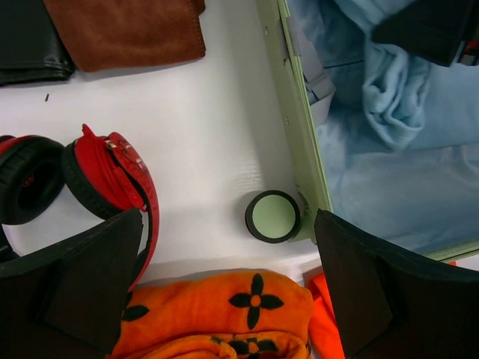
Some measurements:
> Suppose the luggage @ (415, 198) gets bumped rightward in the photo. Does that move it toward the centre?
no
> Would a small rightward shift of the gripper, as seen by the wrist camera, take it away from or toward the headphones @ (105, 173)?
away from
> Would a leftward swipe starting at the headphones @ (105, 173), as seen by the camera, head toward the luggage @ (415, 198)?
no
